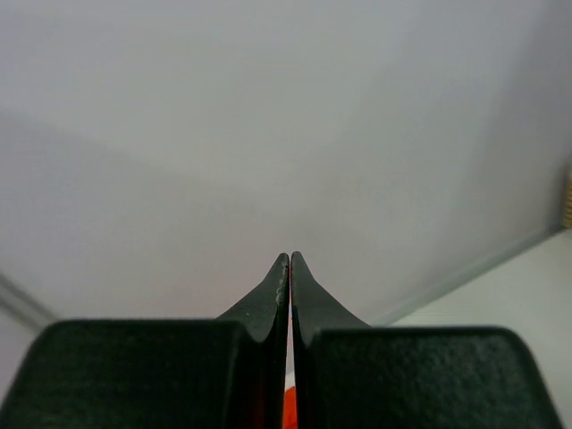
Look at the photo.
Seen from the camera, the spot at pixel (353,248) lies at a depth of 26 inches.
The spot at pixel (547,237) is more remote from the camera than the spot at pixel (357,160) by 9 inches.
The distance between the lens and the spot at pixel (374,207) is 25 inches.
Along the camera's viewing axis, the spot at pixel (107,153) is 18 inches out.
